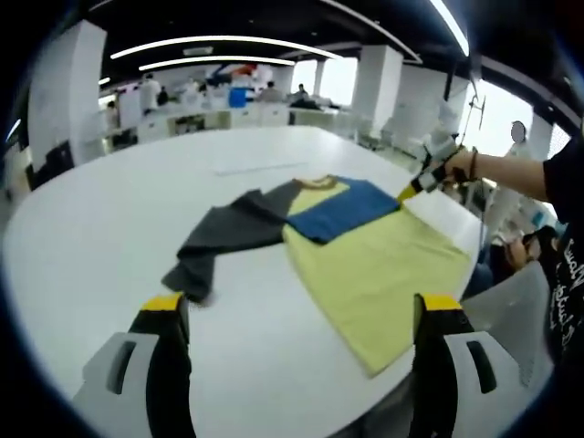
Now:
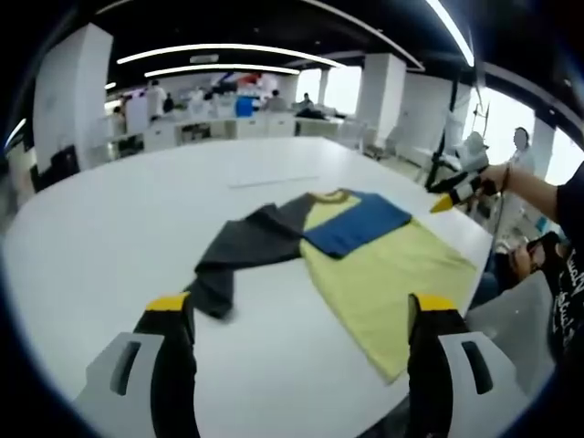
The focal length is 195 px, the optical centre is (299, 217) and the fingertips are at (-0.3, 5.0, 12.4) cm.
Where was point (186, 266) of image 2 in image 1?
[170, 252]
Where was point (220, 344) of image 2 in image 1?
[198, 329]
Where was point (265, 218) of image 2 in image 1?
[250, 204]
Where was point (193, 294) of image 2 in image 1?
[175, 278]
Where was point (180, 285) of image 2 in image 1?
[163, 270]
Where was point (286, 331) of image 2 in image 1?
[264, 317]
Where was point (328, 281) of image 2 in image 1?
[309, 267]
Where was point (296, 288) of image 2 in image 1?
[276, 274]
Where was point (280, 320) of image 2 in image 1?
[259, 306]
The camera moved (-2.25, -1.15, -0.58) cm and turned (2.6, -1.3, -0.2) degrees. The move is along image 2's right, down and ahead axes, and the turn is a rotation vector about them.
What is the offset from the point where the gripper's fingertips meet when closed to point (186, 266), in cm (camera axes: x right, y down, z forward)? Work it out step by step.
Match in image 1: (170, 252)
Lens distortion: too large to triangulate
Depth ≈ 27.5 cm
Right of the camera ≈ -18.6 cm
Down from the camera ≈ 8.2 cm
Offset = (right, down, depth) − fingertips = (-18.6, 8.2, 27.5) − (-0.3, 5.0, 12.4) = (-18.3, 3.2, 15.1) cm
Would the fingertips close on that exact spot? no
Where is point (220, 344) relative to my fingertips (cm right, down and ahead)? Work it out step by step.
Match in image 1: (198, 329)
Lens distortion: too large to triangulate
Depth ≈ 18.5 cm
Right of the camera ≈ -9.6 cm
Down from the camera ≈ 15.5 cm
Offset = (right, down, depth) − fingertips = (-9.6, 15.5, 18.5) − (-0.3, 5.0, 12.4) = (-9.3, 10.5, 6.1) cm
Would the fingertips close on that exact spot? no
